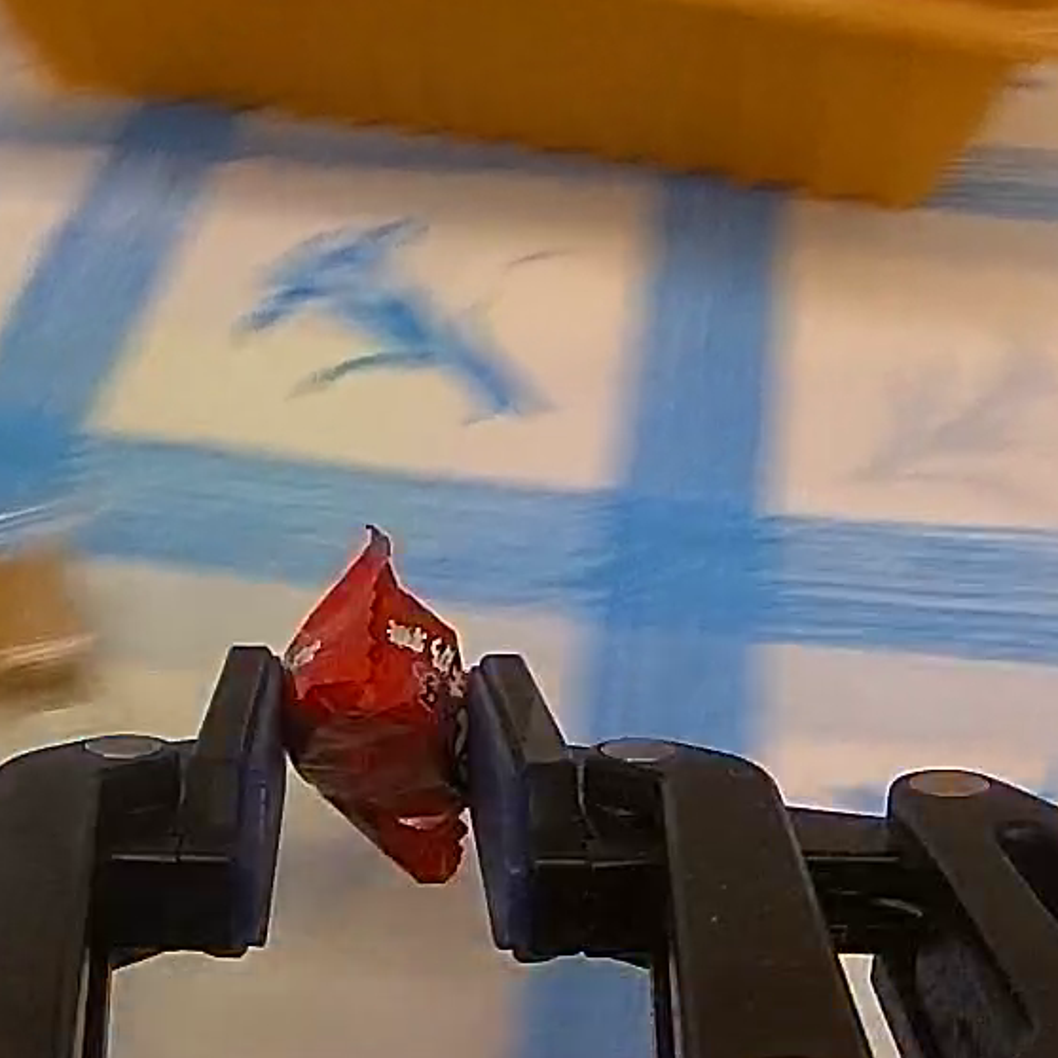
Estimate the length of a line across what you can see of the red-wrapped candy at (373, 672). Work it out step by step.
True size ≈ 3.2 cm
Edges: (369, 531), (378, 846)
Size in pixels = √((378 − 369)² + (846 − 531)²) = 315 px
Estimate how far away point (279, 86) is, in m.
0.313
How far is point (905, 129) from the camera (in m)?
0.258
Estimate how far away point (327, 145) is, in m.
0.311
